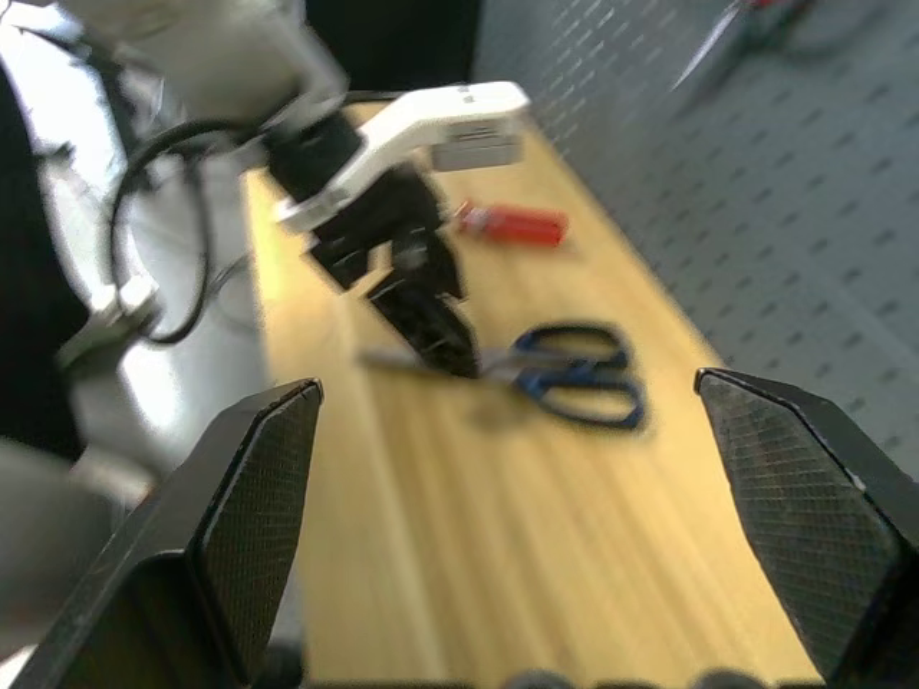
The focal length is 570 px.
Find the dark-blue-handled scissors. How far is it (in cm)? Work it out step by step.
Pixel: (576, 358)
Edges: (480, 376), (629, 376)
Span in the image = 629 - 480 = 149 px
Real span ≈ 9.5 cm
Depth = focal length × real span / span in the image = 570 × 9.5 / 149 = 36.3 cm
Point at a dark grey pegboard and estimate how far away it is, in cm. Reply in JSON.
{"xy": [761, 185], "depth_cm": 31.8}
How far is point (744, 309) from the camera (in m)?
0.341
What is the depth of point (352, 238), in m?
0.255
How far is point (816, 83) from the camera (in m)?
0.280
